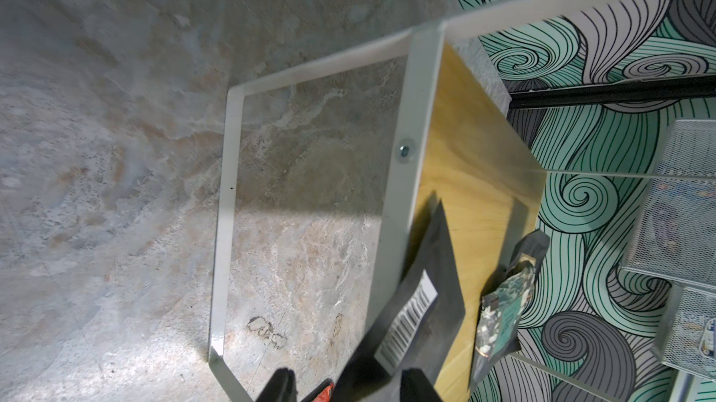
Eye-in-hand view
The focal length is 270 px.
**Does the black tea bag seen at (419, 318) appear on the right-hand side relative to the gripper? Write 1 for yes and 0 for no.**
1

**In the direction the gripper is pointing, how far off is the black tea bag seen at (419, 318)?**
1.4 centimetres.

